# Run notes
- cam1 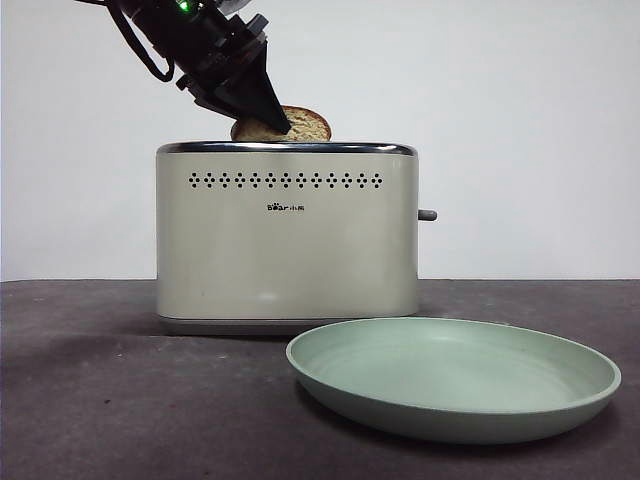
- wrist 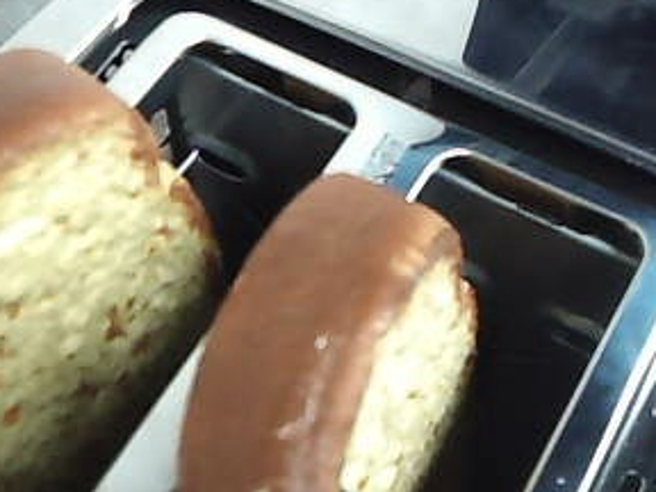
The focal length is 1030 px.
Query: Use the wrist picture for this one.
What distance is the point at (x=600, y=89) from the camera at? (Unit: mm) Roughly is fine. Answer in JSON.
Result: {"value_mm": 188}
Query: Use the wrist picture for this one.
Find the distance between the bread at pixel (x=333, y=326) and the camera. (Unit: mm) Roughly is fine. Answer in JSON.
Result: {"value_mm": 98}
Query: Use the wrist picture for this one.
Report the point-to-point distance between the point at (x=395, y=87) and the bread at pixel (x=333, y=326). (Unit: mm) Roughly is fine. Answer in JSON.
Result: {"value_mm": 100}
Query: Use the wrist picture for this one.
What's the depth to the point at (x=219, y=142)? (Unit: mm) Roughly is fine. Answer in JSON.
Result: {"value_mm": 207}
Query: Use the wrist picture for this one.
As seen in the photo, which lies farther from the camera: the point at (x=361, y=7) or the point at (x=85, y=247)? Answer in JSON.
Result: {"value": "point at (x=361, y=7)"}
